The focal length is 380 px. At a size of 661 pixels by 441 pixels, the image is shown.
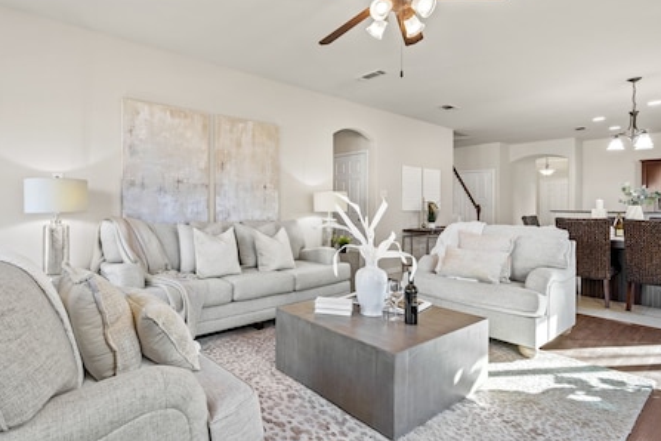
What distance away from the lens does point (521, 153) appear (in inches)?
392

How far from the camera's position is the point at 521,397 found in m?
2.50

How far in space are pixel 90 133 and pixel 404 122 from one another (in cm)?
519

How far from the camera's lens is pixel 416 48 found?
155 inches

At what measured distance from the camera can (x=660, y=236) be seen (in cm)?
436

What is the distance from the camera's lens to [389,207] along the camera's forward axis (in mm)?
6701

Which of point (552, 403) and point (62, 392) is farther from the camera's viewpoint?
point (552, 403)

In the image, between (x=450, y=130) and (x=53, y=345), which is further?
(x=450, y=130)

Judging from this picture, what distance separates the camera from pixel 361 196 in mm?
6553

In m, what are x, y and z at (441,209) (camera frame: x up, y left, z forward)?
(0.24, -2.10, 7.89)

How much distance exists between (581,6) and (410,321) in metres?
2.87

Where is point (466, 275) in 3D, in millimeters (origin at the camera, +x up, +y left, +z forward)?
(-466, -1130, 3503)

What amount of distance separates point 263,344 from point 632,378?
2.53 meters

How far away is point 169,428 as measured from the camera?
1.07m

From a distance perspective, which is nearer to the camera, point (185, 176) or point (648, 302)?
point (185, 176)

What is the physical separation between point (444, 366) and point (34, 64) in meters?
3.87

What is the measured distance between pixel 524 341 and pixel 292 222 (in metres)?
2.49

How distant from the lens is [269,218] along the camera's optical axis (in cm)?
474

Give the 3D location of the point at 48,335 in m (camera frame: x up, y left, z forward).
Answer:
(-0.33, 0.80, 0.99)

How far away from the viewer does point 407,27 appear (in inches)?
98.1

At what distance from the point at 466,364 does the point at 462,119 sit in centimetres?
567

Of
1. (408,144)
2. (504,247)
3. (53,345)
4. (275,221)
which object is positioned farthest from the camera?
(408,144)

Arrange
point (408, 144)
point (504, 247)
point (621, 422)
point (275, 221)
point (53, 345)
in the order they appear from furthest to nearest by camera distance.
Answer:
point (408, 144)
point (275, 221)
point (504, 247)
point (621, 422)
point (53, 345)
